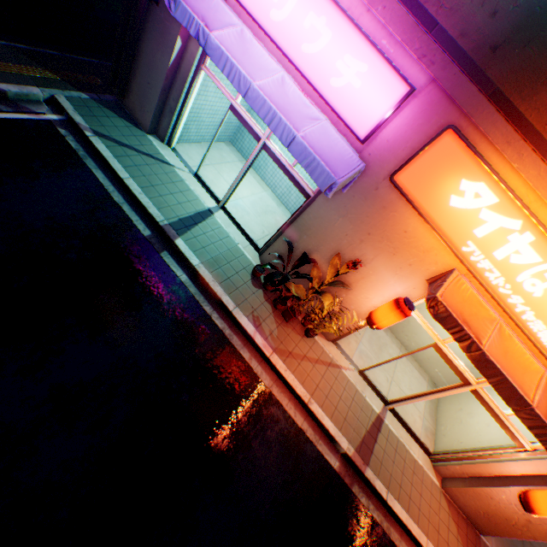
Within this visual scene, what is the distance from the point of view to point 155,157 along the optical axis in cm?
767

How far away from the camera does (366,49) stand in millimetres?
4633

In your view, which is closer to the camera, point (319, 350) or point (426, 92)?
point (426, 92)

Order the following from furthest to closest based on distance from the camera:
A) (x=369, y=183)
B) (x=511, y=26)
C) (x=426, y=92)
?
(x=369, y=183), (x=426, y=92), (x=511, y=26)

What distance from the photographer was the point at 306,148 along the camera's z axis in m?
5.14

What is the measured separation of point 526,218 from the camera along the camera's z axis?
174 inches

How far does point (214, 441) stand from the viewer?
196 inches

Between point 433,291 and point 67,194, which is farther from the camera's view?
point 67,194

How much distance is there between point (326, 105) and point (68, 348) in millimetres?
6290

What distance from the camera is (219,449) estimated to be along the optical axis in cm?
495

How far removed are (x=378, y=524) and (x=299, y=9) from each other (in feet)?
34.3

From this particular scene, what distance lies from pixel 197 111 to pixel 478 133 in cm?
703

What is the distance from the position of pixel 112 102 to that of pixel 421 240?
900cm

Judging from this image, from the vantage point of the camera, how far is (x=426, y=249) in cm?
554

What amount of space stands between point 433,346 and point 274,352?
12.3 feet

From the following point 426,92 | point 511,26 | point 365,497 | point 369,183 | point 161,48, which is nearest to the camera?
point 511,26

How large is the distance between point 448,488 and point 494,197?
24.9 ft

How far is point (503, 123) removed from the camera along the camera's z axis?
13.3ft

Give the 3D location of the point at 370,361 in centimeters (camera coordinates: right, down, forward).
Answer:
(301, 272, 848)

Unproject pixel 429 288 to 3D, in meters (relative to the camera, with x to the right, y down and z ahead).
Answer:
(3.05, 0.29, 5.35)

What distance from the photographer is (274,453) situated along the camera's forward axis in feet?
18.0

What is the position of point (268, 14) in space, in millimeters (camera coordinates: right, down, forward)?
(-89, -4908, 5191)

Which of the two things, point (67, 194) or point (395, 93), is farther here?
point (67, 194)
